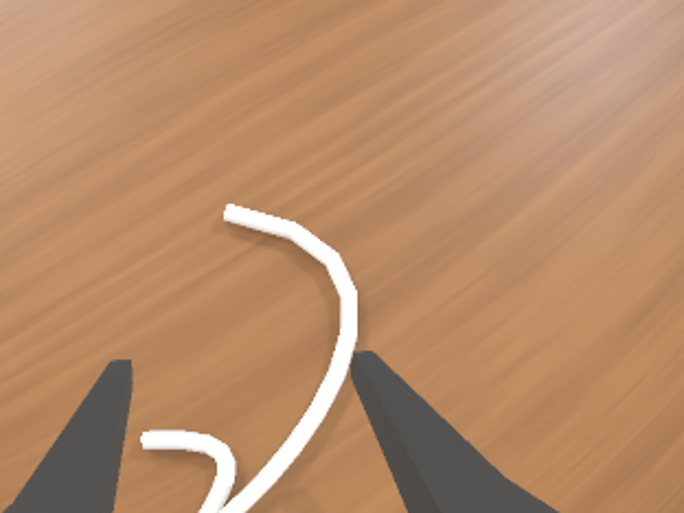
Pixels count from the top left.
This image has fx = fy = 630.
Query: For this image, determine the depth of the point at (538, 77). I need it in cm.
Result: About 24.3cm.
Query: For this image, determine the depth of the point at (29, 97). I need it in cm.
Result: About 21.5cm.
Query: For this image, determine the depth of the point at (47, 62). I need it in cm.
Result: About 22.0cm.
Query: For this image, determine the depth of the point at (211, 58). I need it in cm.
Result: About 22.8cm.
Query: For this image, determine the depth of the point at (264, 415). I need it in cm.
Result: About 19.5cm.
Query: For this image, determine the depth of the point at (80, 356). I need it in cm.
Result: About 19.2cm.
